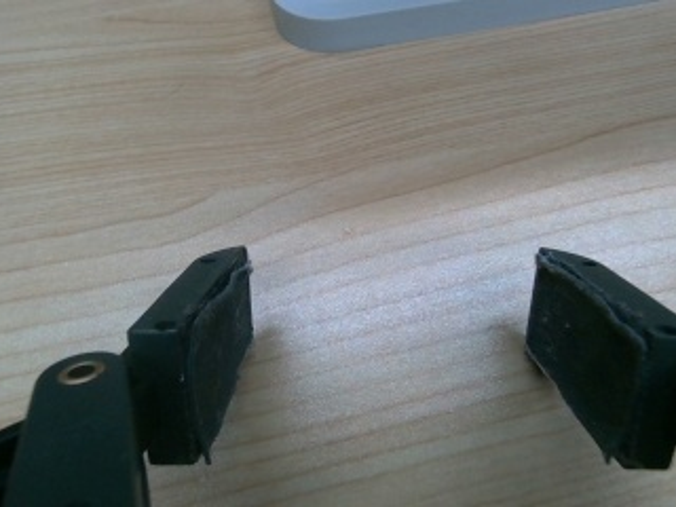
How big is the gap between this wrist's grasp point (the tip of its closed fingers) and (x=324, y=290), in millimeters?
15

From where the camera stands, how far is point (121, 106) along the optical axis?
0.152 meters

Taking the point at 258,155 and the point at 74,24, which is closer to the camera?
the point at 258,155

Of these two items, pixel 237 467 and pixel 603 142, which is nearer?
pixel 237 467

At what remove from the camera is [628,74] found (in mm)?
148

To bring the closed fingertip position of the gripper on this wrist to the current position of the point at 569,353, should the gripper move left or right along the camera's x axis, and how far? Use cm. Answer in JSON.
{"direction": "right", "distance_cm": 2.8}

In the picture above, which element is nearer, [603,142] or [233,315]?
[233,315]

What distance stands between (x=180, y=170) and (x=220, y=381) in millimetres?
81

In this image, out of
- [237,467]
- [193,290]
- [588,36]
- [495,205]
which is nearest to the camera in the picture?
[193,290]

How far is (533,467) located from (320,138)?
0.339ft

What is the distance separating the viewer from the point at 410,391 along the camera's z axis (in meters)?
0.102

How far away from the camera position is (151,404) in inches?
2.60

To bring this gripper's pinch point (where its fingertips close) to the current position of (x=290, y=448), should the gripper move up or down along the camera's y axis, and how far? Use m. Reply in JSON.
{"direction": "down", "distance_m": 0.034}

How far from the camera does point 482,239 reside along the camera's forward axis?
0.120 m

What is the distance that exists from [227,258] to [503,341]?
6.6cm

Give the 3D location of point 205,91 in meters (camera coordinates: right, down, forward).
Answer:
(-0.044, -0.054, 0.154)

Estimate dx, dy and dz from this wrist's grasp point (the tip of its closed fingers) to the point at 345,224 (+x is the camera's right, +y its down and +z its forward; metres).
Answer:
(-0.010, -0.015, 0.011)

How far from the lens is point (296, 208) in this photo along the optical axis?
0.421 feet

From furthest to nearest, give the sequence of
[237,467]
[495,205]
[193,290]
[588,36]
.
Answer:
[588,36] > [495,205] > [237,467] > [193,290]

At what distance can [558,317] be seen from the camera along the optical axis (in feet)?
0.265

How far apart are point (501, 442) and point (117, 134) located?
0.139 meters

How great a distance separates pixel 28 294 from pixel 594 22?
201mm

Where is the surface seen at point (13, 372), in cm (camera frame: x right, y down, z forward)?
(-7.6, 2.8, 10.9)

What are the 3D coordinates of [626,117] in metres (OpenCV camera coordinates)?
(0.089, -0.042, 0.139)

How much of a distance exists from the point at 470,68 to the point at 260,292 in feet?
0.339

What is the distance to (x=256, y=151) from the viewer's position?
0.140 m

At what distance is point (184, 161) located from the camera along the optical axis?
13.9cm
